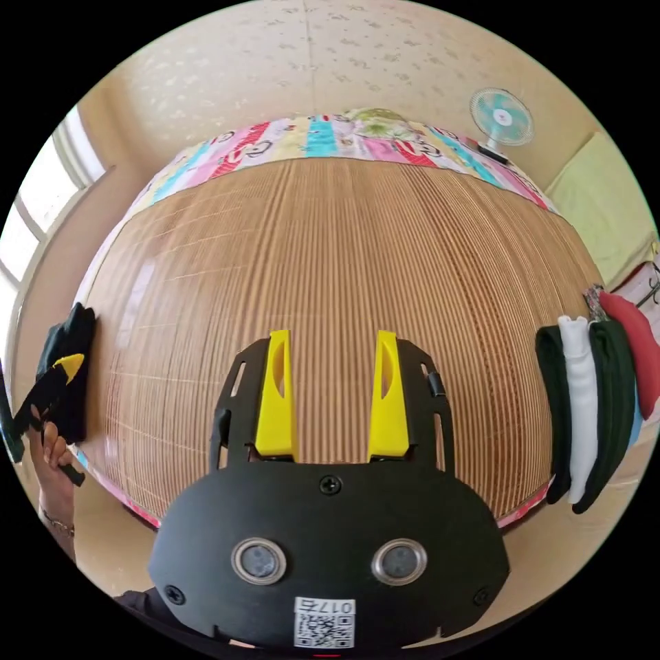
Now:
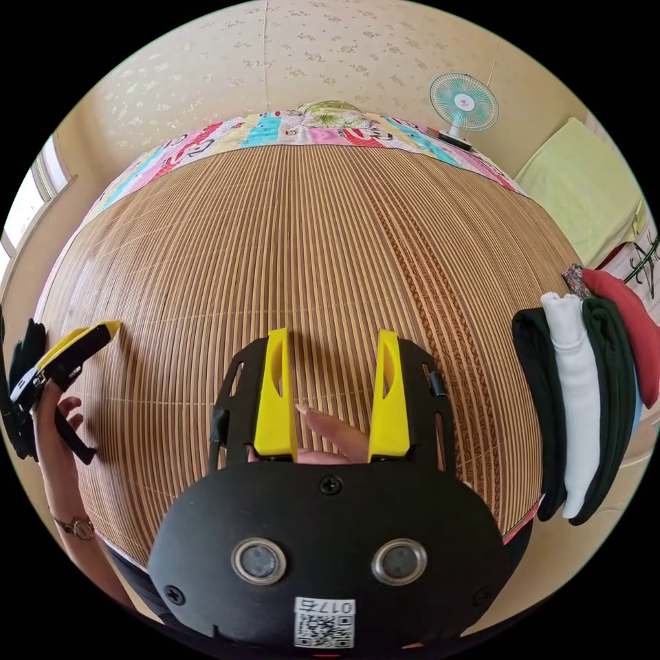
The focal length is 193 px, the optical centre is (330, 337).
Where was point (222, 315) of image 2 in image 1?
[328, 311]
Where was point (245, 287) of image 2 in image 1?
[345, 290]
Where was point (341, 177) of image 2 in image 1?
[403, 196]
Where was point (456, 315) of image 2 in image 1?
[487, 325]
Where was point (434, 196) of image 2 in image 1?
[478, 219]
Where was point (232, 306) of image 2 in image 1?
[336, 305]
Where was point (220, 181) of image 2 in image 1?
[293, 186]
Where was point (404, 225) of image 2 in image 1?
[457, 248]
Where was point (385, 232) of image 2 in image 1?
[444, 254]
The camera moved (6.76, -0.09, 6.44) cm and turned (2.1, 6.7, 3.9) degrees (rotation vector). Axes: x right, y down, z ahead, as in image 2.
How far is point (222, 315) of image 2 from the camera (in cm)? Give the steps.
Match in image 1: (328, 311)
Lens distortion: too large to triangulate
Depth by eye ≈ 15.8 cm
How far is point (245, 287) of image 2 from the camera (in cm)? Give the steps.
Match in image 1: (345, 290)
Lens distortion: too large to triangulate
Depth by eye ≈ 16.9 cm
